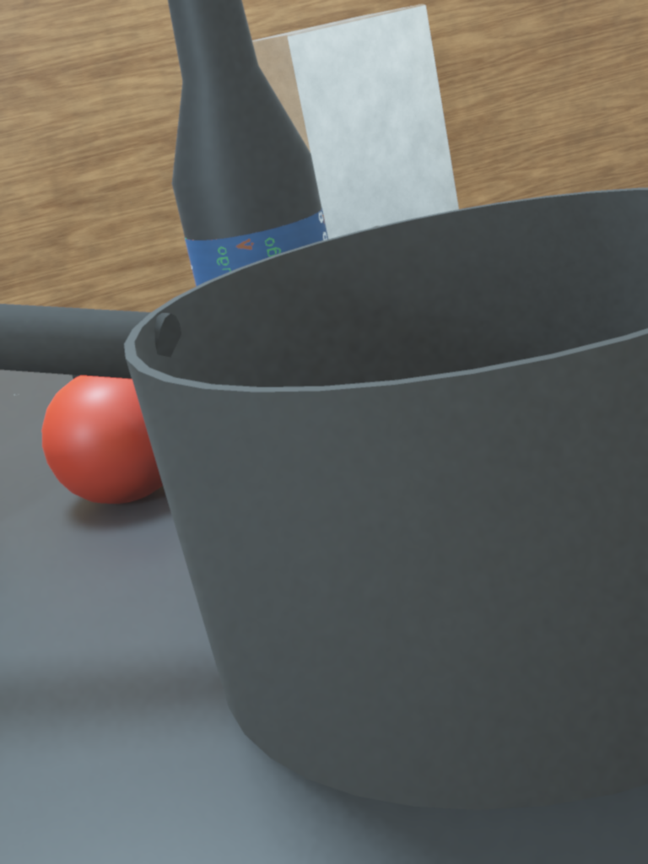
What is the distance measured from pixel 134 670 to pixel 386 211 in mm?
2412

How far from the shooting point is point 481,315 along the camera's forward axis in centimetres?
45.3

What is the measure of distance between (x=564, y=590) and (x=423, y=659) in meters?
0.04

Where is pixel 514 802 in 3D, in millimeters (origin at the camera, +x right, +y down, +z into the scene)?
(47, 92, 299)

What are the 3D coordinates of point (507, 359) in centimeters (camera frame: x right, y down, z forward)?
(7.0, -2.7, 45.7)

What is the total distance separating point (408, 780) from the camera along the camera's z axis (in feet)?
1.00

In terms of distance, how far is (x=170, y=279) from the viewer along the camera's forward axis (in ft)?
9.70

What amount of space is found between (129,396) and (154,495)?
54 mm

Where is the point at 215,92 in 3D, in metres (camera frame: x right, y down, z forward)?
(-0.043, -0.135, 0.479)

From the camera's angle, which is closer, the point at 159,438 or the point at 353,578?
the point at 353,578

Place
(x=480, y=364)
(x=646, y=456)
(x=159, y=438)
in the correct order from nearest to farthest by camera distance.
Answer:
(x=646, y=456) → (x=159, y=438) → (x=480, y=364)

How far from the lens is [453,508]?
0.889 ft

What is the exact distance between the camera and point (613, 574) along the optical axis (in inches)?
10.91

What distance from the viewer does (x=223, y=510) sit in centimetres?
30.5

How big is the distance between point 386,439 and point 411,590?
0.04 metres

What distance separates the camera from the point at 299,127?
8.399 feet

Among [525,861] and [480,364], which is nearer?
[525,861]

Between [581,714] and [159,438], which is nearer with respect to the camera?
[581,714]

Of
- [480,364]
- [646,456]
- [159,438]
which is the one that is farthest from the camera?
[480,364]

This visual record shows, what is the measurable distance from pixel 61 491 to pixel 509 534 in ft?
1.18

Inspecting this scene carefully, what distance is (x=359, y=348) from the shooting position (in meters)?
0.45

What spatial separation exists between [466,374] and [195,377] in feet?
0.52

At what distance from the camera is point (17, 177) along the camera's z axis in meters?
2.79
